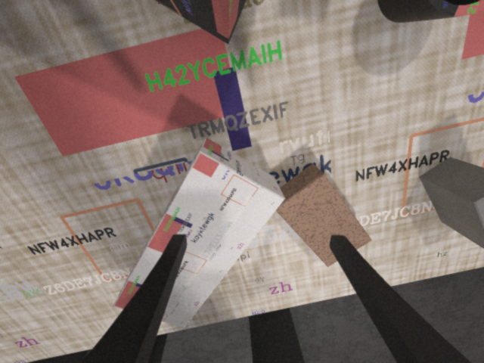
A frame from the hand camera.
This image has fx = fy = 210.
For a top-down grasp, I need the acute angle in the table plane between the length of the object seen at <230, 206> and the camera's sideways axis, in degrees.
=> 58°.
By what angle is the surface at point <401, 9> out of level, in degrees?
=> 81°.
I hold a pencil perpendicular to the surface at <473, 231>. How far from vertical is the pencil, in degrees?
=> 90°.
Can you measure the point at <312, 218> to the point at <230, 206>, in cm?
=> 7.1 cm.
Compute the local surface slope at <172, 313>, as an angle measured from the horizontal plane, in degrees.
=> 0°.
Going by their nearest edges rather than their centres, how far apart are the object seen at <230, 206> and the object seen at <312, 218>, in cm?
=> 0.7 cm.
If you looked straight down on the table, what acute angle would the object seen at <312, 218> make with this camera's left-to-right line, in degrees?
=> 50°.
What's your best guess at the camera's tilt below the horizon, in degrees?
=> 66°.
